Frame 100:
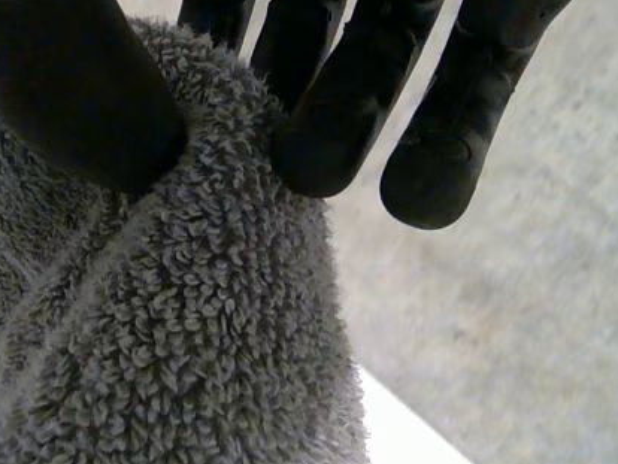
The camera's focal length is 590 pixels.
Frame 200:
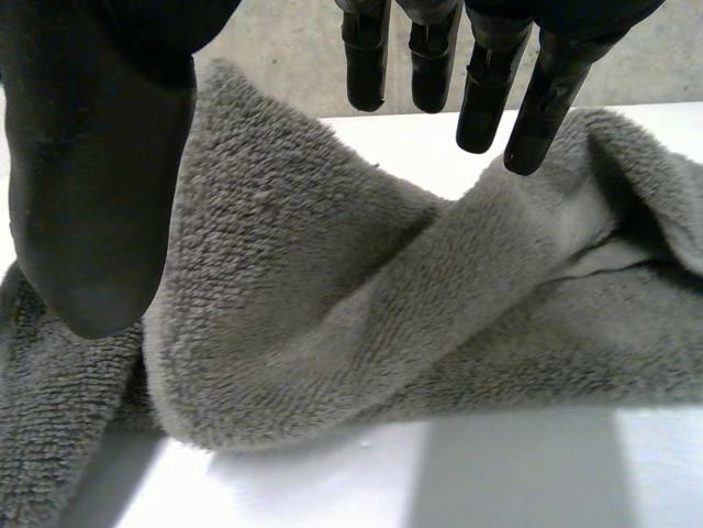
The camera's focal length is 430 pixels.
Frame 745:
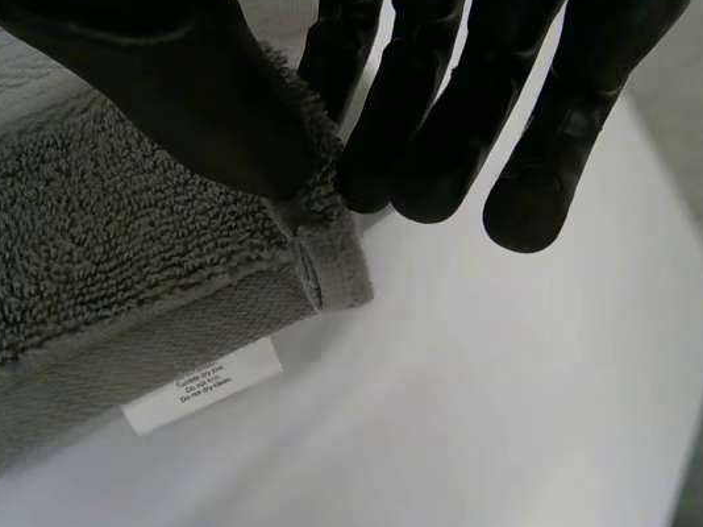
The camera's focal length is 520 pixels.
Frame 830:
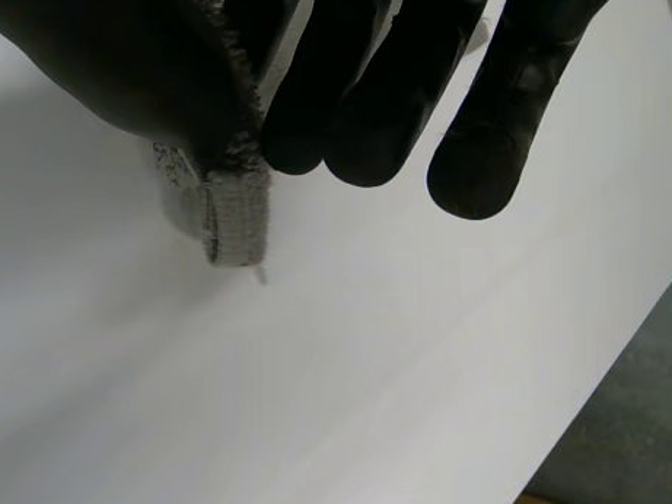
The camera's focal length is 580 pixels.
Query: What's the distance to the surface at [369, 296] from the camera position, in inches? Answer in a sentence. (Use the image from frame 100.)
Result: Measured from the camera, the surface at [369, 296] is 27.8 in away.
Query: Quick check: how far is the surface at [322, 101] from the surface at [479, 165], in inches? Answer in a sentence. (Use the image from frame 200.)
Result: The surface at [322, 101] and the surface at [479, 165] sit about 14.2 in from each other.
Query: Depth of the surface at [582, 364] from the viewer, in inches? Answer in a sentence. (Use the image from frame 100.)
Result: From where the picture was taken, the surface at [582, 364] is about 26.1 in away.
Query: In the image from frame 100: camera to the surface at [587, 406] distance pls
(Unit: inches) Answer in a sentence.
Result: The depth of the surface at [587, 406] is 26.2 in.
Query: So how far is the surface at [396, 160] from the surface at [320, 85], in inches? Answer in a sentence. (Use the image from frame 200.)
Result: The surface at [396, 160] and the surface at [320, 85] are 11.3 in apart.
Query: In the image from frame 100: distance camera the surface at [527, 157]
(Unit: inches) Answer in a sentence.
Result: The distance between the lens and the surface at [527, 157] is 25.6 in.
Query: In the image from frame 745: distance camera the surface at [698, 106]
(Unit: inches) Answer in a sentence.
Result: The surface at [698, 106] appears at a camera distance of 20.7 in.
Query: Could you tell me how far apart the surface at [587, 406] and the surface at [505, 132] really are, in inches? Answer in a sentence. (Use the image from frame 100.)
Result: Measured point to point, the surface at [587, 406] and the surface at [505, 132] are 12.1 in apart.
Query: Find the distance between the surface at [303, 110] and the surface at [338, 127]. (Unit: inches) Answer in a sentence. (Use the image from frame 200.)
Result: Taking depth into account, the surface at [303, 110] and the surface at [338, 127] are 4.2 in apart.
